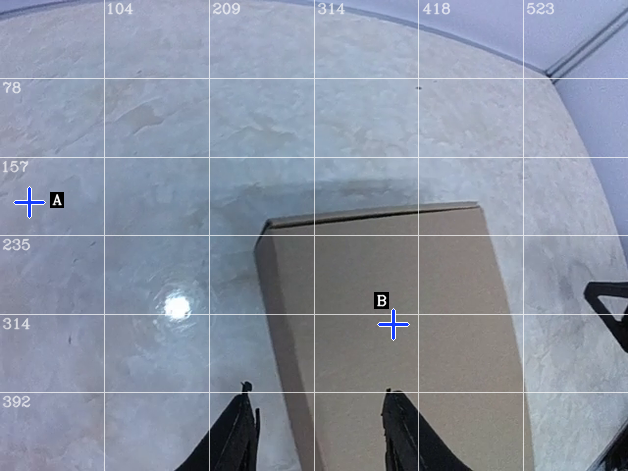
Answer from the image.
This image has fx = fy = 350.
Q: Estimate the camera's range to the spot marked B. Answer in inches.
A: about 8.3 in
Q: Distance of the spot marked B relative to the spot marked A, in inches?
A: about 11.5 in
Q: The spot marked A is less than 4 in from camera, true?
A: no
